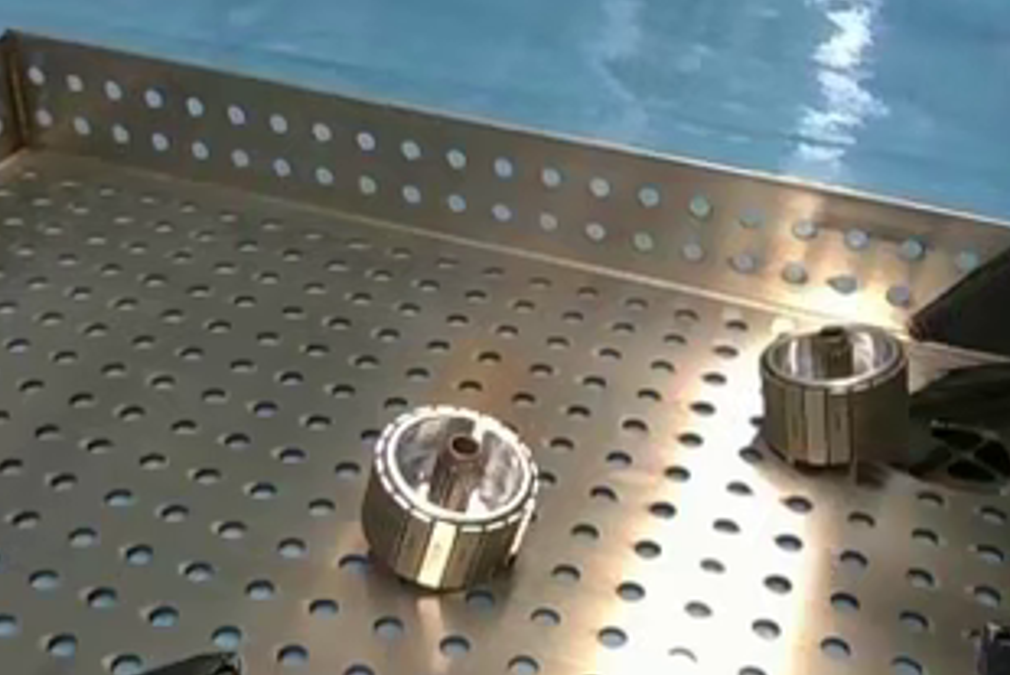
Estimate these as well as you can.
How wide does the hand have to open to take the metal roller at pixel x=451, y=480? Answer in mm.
33

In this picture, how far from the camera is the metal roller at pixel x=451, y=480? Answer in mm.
276

